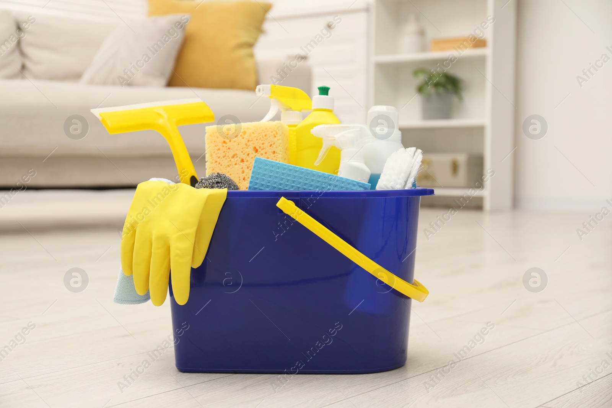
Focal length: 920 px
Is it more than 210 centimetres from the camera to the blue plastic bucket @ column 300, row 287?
No.
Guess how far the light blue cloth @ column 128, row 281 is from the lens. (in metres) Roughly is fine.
Approximately 1.29 metres.
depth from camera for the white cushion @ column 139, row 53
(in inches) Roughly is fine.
Approximately 132 inches.
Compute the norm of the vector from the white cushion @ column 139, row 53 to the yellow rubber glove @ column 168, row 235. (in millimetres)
Approximately 2268 millimetres.
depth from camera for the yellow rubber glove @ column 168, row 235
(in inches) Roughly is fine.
Approximately 47 inches.
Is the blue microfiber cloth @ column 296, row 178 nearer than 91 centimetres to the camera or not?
No.
